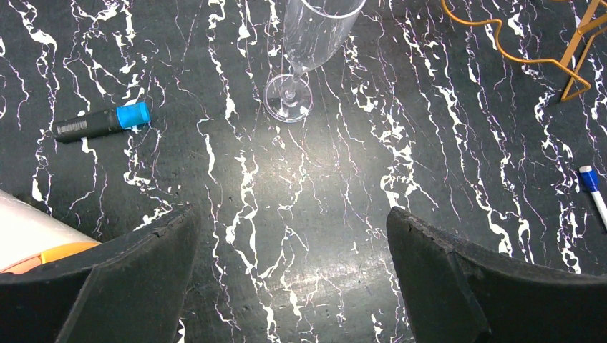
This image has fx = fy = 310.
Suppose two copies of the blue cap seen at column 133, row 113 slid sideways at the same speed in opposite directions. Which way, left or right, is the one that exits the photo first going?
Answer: left
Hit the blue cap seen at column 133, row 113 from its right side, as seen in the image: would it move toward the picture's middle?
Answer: no
